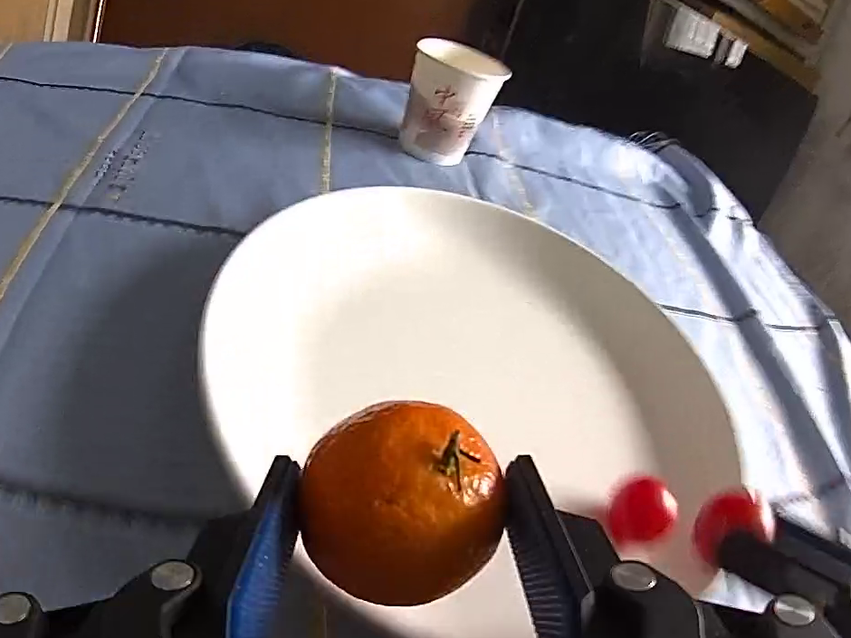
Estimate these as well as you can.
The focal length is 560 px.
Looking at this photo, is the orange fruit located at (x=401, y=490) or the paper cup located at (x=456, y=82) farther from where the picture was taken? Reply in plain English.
That's the paper cup.
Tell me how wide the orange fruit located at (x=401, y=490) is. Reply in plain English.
That'd be about 4.1 centimetres.
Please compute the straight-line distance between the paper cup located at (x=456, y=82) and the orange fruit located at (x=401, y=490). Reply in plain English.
Around 34.0 centimetres, point to point.
